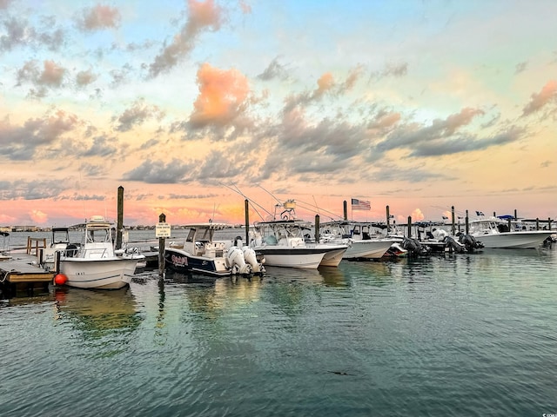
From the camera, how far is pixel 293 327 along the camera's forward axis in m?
12.3

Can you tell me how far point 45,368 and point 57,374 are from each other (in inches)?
22.7

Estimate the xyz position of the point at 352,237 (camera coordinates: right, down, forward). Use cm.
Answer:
(749, 297, 3894)

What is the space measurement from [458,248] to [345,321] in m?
37.5

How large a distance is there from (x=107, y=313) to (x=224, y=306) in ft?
14.8

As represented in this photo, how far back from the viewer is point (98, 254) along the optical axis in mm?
19734

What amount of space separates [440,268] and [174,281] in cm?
1979

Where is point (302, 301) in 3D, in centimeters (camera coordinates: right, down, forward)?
(105, 410, 1677)

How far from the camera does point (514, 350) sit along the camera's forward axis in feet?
32.5

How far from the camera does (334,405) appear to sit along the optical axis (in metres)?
7.10

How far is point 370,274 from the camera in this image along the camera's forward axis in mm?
26812

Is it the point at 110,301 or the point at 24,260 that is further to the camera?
the point at 24,260

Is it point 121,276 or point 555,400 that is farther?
point 121,276

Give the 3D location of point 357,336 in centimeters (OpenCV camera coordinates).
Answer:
(231, 377, 1123)

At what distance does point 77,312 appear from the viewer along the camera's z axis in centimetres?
1466

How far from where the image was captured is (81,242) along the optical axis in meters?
22.2

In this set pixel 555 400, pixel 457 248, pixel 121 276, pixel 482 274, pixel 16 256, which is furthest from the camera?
pixel 457 248

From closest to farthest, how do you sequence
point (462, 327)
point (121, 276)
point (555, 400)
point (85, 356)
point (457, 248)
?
point (555, 400) → point (85, 356) → point (462, 327) → point (121, 276) → point (457, 248)

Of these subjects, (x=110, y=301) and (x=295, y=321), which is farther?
(x=110, y=301)

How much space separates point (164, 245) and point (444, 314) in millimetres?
16273

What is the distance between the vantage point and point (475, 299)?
1672cm

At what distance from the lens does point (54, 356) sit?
382 inches

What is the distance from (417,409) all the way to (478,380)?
2.08 metres
